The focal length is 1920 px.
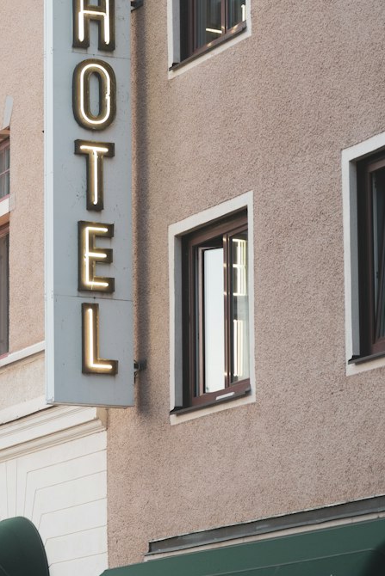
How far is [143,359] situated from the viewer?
60.2ft

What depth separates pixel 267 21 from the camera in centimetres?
1697

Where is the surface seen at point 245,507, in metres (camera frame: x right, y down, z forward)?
(0.46, 1.90, 16.55)

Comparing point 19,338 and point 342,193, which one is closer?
point 342,193

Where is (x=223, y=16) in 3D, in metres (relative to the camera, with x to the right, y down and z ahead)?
(0.29, -2.53, 18.01)

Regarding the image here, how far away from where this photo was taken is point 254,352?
16.7 metres

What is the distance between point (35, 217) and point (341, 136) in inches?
228

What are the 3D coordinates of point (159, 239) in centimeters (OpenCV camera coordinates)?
(-31, -46, 1828)

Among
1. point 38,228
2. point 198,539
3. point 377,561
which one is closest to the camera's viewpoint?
point 377,561

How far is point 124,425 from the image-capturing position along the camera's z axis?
1854cm

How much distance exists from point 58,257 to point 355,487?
4.26 metres

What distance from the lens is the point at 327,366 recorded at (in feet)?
51.3

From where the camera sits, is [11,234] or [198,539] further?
[11,234]

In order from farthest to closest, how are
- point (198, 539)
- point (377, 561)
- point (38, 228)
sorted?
1. point (38, 228)
2. point (198, 539)
3. point (377, 561)

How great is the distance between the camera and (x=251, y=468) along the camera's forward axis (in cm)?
1653

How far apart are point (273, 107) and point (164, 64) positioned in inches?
83.4

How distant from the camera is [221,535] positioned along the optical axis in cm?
1679

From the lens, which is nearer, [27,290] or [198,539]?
[198,539]

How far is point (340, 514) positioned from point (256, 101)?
3.95 m

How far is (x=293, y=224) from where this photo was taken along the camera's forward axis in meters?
16.3

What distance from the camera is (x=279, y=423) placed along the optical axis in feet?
53.2

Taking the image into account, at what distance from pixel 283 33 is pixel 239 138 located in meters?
1.07

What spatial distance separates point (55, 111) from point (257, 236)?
266cm
